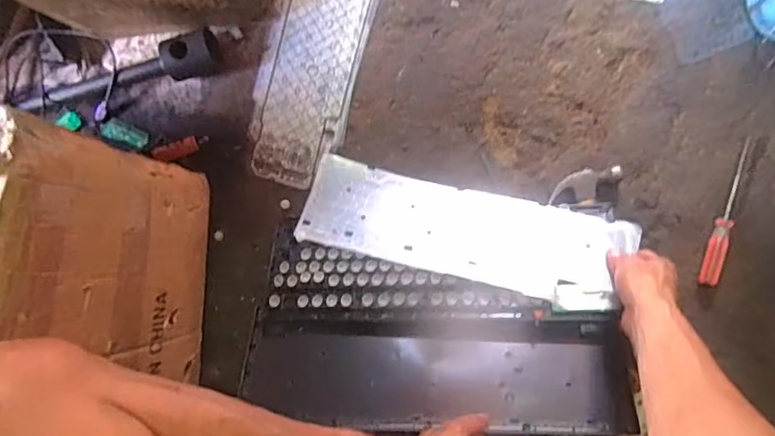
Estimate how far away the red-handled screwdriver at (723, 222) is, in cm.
68.2
